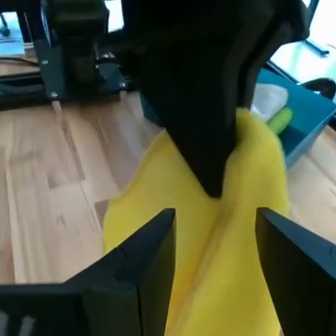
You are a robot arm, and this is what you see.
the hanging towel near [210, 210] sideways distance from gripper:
0.001 m left
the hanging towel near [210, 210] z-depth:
0.141 m
